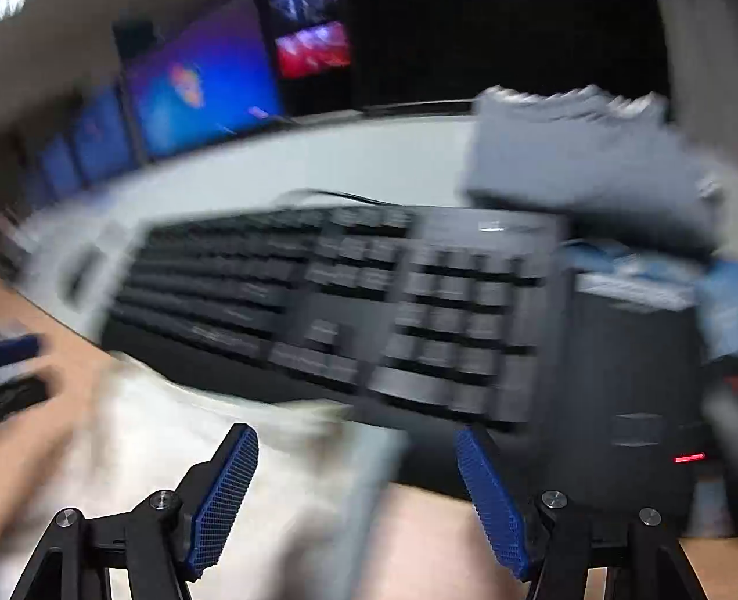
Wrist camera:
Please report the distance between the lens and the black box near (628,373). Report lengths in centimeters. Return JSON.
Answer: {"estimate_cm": 13.0}
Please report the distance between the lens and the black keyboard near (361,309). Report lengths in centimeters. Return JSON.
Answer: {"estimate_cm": 20.3}
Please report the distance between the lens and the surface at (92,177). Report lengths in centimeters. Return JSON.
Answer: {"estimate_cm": 94.9}
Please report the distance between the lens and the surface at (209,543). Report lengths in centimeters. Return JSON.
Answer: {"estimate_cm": 6.2}
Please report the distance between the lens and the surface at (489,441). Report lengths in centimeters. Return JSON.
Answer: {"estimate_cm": 9.8}
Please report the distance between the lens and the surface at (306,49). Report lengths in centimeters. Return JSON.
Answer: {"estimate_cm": 45.2}
